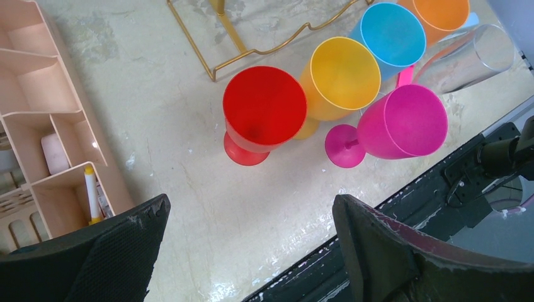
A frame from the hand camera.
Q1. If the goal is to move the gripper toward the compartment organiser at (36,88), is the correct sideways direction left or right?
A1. left

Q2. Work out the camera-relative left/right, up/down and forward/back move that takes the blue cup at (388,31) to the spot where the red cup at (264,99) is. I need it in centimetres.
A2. left by 16, down by 9, back by 3

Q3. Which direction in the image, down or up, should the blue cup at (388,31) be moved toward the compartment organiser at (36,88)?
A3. down

